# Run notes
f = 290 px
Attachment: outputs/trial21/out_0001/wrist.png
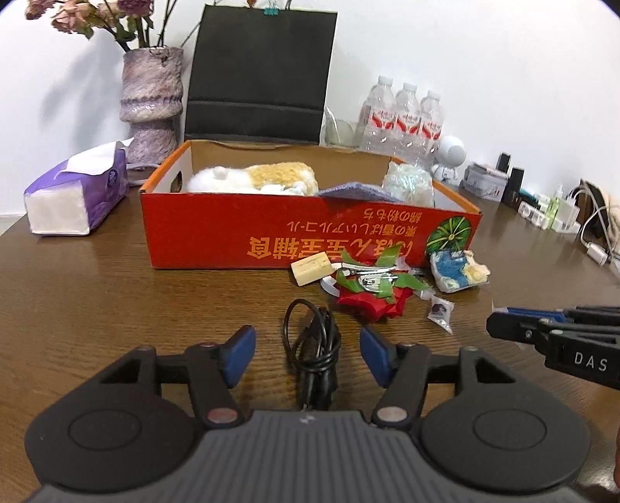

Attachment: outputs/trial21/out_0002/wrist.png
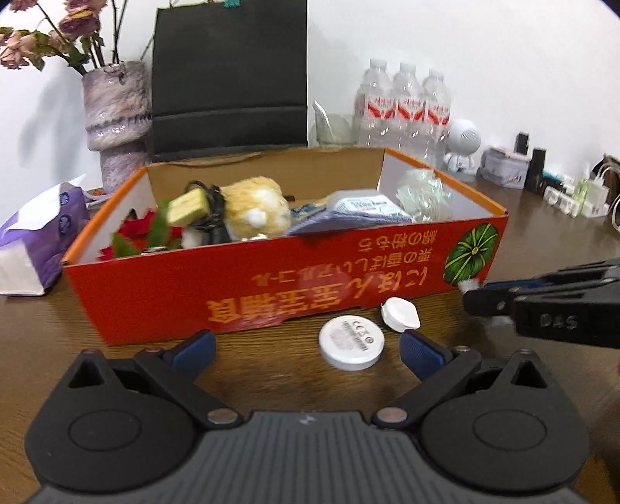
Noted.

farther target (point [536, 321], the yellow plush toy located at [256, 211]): The yellow plush toy located at [256, 211]
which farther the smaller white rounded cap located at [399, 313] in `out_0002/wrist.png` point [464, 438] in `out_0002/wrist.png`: The smaller white rounded cap located at [399, 313] in `out_0002/wrist.png`
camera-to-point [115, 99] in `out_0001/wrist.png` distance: 48.5cm
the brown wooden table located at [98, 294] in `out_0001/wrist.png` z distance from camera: 19.2cm
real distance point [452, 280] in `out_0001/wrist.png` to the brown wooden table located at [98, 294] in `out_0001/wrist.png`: 32.0cm
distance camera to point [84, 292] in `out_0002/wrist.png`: 13.7cm
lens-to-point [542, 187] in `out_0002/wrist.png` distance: 51.8cm
